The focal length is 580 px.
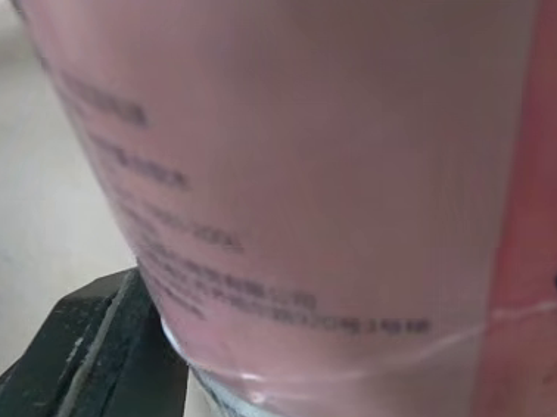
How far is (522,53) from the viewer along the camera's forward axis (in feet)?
0.110

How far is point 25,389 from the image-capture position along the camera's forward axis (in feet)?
0.198

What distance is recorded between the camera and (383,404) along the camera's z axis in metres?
0.051

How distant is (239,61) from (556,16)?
19mm

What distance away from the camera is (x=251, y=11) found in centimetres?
3.5

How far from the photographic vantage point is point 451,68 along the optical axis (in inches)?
1.35

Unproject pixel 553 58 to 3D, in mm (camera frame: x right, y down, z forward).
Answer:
(17, -9, 34)

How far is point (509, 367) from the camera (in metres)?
0.049

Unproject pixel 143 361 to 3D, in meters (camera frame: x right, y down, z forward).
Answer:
(-0.016, 0.018, 0.069)

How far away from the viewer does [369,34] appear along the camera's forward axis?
34 mm

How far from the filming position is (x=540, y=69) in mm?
34

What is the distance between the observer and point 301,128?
3.8 cm

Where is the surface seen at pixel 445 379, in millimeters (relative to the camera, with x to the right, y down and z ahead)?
(15, 15, 49)
